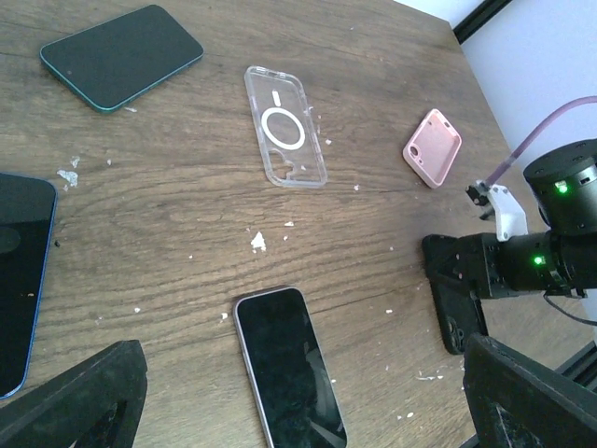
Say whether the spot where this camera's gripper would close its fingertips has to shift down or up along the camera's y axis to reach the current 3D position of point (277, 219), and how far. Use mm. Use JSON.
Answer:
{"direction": "up", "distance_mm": 42}

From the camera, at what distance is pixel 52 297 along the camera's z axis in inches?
9.77

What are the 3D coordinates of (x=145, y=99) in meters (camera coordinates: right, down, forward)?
(-0.147, -0.120, 0.342)

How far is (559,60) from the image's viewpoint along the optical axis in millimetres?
696

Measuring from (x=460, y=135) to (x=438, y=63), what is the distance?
0.169m

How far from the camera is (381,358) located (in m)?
0.376

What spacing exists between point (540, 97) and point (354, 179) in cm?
53.6

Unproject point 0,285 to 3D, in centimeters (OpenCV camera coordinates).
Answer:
(-19.2, 3.7, 23.0)

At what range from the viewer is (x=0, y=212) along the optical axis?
0.801 ft

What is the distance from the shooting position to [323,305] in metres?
0.362

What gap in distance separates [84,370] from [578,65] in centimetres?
88.3

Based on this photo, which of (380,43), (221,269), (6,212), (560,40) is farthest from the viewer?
(560,40)

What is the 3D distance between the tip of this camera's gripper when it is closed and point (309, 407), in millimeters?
244

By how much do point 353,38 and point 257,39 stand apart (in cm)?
19.0

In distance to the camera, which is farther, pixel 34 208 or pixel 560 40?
pixel 560 40

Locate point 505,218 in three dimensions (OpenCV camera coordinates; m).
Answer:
(0.213, -0.009, 0.382)

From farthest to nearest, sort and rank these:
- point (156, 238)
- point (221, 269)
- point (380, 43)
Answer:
point (380, 43) → point (221, 269) → point (156, 238)

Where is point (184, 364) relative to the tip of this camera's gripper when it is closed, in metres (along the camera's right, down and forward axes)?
(-0.090, 0.070, 0.181)

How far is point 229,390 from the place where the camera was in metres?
0.286

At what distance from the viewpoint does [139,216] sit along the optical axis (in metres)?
0.300

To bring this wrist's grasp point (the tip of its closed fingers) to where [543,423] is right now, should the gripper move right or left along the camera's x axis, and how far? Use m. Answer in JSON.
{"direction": "right", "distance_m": 0.043}

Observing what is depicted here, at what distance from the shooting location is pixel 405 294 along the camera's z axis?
1.404 ft

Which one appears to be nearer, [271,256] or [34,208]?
[34,208]

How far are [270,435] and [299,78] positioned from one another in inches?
15.79

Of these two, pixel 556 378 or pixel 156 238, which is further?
pixel 156 238

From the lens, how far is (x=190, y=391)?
10.71 inches

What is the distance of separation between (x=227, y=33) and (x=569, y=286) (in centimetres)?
44.8
